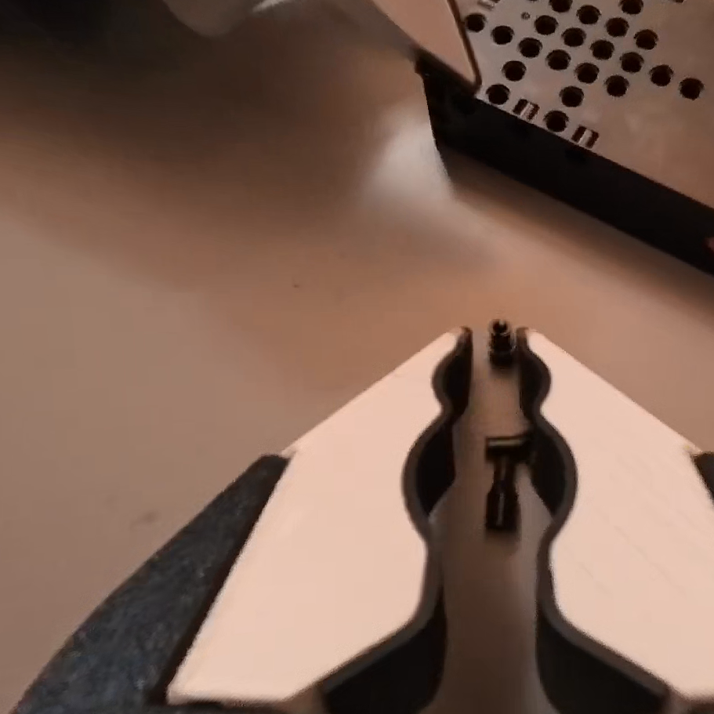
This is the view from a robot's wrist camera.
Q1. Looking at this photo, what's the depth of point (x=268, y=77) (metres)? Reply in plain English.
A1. From the lens, point (x=268, y=77) is about 0.203 m away.

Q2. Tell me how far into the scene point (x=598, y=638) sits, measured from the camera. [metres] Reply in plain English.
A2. Relative to the camera, point (x=598, y=638) sits at a depth of 0.063 m.

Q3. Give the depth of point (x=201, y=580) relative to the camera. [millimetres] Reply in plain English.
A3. From where the picture was taken, point (x=201, y=580) is about 81 mm away.

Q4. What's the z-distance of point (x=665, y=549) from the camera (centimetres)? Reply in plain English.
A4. The distance from the camera to point (x=665, y=549) is 7.1 cm.

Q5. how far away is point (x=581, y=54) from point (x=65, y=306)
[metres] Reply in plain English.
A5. Going straight from point (x=65, y=306) to point (x=581, y=54) covers 0.148 m.

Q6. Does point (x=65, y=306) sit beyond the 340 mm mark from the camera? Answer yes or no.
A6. No

